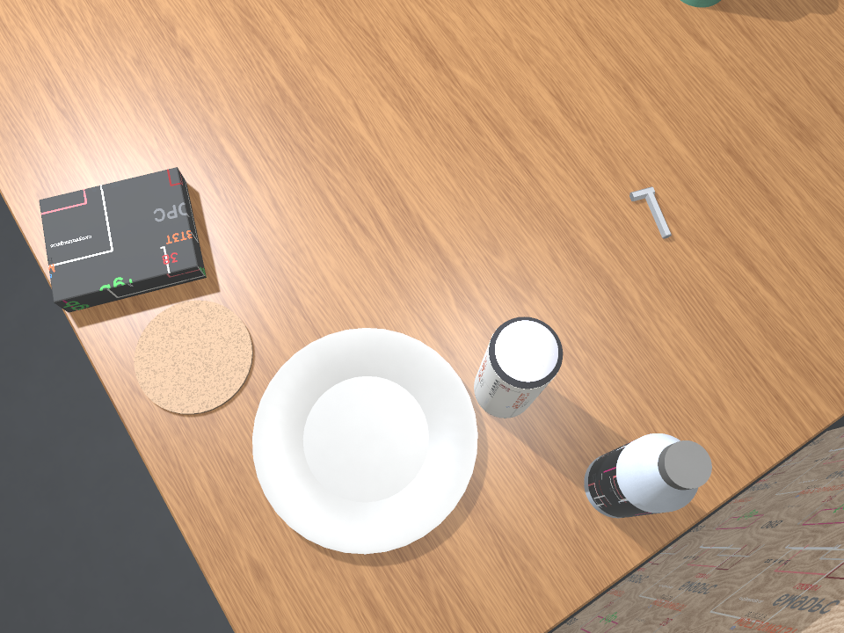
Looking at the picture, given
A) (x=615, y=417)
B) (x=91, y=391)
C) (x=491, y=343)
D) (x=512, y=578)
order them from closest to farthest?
(x=491, y=343)
(x=512, y=578)
(x=615, y=417)
(x=91, y=391)

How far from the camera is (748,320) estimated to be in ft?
2.195

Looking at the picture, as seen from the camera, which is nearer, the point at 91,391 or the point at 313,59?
the point at 313,59

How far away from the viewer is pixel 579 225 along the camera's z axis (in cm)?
69.5

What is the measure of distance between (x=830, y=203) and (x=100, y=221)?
683 mm

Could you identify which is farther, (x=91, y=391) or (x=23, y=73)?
(x=91, y=391)

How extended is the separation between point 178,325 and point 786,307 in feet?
1.817

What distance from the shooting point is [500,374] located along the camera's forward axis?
516mm

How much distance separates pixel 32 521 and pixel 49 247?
3.599ft

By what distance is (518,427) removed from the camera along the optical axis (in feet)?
2.088

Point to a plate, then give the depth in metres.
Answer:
(365, 440), 0.627 metres

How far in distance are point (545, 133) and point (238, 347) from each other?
361mm

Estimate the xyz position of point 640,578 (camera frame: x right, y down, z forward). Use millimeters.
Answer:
(424, 508, 1422)

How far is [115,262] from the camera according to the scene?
0.643 m

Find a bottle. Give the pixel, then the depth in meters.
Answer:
(647, 476), 0.487 meters

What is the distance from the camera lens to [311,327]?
66.0 cm

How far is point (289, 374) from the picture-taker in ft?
2.076

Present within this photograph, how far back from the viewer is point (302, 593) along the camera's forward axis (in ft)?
1.946

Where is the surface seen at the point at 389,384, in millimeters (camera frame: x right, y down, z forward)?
(-29, 60, 642)
